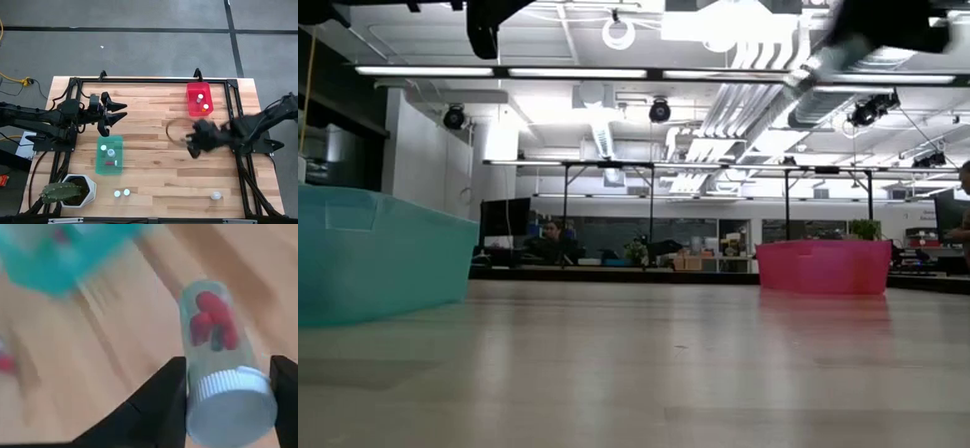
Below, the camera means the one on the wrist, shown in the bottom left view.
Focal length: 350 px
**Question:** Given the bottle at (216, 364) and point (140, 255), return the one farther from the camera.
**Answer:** point (140, 255)

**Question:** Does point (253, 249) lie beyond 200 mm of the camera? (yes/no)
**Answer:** yes

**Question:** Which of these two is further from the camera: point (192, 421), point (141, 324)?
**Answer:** point (141, 324)

